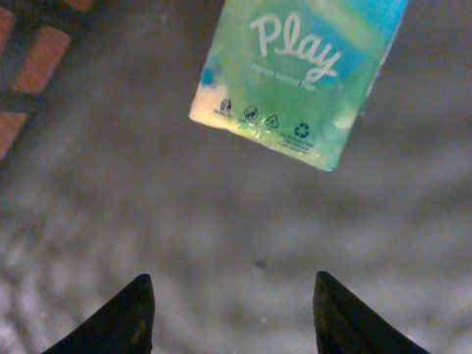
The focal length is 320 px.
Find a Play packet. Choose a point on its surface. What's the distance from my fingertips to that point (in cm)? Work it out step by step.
Where the fingertips would meet: pixel (232, 290), depth ≈ 9.5 cm
Play packet: pixel (299, 73), depth ≈ 9.6 cm
Forward = object depth − fingertip depth = 9.6 − 9.5 = 0.1 cm
Right of the fingertips ≈ 2.0 cm
Down from the fingertips ≈ -6.5 cm
Distance = √(forward² + right² + down²) = √(0.1² + 2.0² + (-6.5)²) = 6.8 cm
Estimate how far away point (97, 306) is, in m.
0.164
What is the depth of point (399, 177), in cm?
12.6
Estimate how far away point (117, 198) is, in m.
0.147
